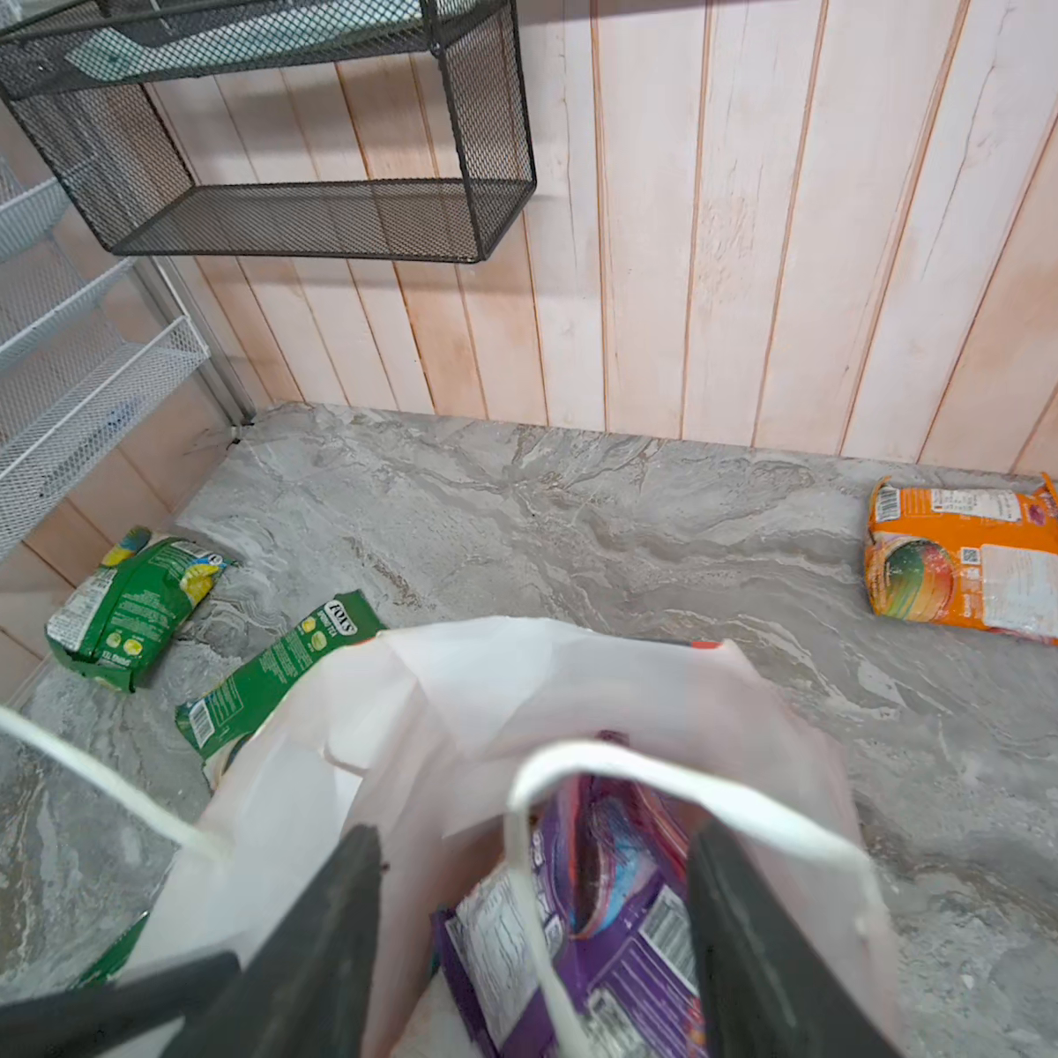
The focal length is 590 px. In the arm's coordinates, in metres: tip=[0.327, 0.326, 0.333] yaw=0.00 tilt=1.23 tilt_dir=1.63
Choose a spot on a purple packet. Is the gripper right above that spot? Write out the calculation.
Purple packet: at (607, 935)
Going straight down, the gripper lands at: (605, 993)
Error right in the picture ~ 0.002 m
Error up in the picture ~ 0.017 m
Picture right, in the arm's axes = (cos(yaw), sin(yaw)) = (cos(0.00), sin(0.00)) = (1.000, 0.000)
Picture up, in the arm's axes = (-sin(yaw), cos(yaw)) = (0.000, 1.000)
Move = error right * picture right + error up * picture up = 0.002 * (1.000, 0.000) + 0.017 * (0.000, 1.000) = (0.002, 0.017) m
Target = tip + move = (0.327, 0.326) + (0.002, 0.017) = (0.329, 0.343) m
Distance to move = sqrt(0.002**2 + 0.017**2) = 0.017 m
Lined up (within 0.02 m)? 0.017 < 0.02, so yes
